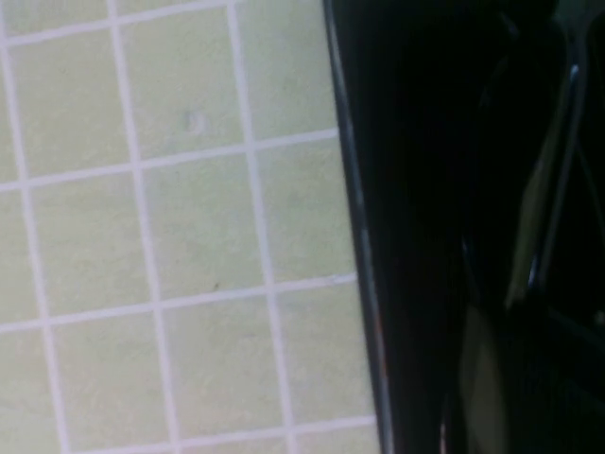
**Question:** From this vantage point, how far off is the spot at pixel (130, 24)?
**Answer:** Around 0.190 m

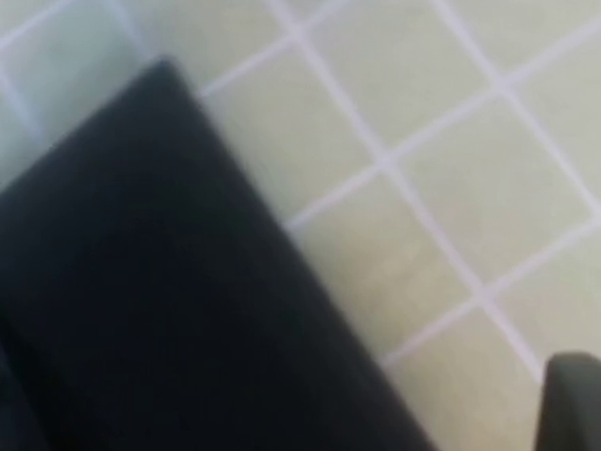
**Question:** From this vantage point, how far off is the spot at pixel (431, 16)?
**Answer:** Around 0.283 m

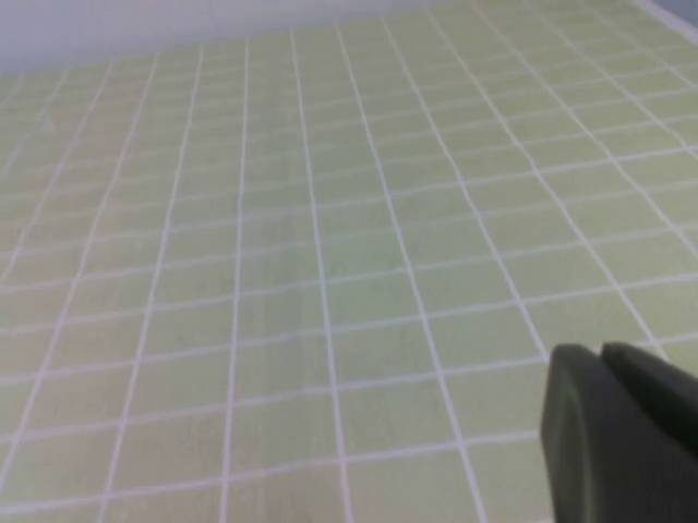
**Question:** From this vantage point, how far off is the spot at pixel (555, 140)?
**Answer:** Around 0.454 m

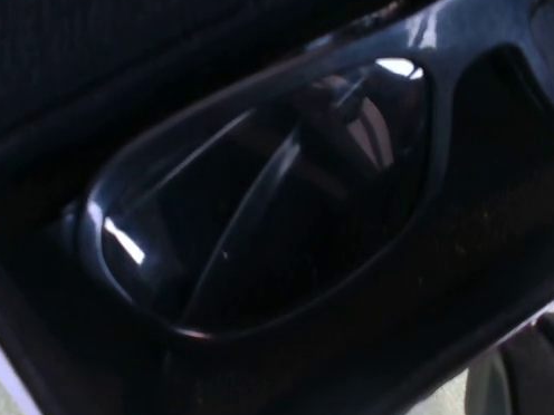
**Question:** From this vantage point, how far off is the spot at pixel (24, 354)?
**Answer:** Around 0.087 m

